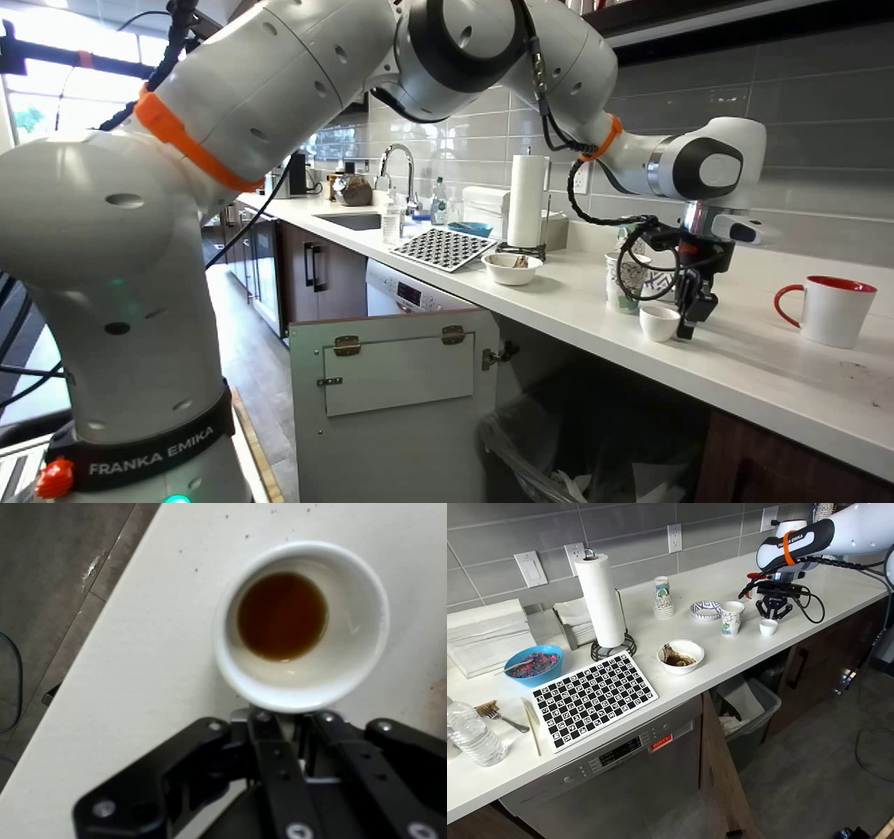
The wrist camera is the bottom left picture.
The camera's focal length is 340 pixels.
- Find the depth of the white mug located at (361, 614). Say it as you would aloud.
- fourteen centimetres
- How much farther than the spot at pixel (277, 713) is the spot at pixel (20, 707) from the camera? Say it as you would aloud.
- ninety-four centimetres
- What is the distance between the camera and the spot at pixel (287, 665)? Say it as you would aloud.
- seventeen centimetres
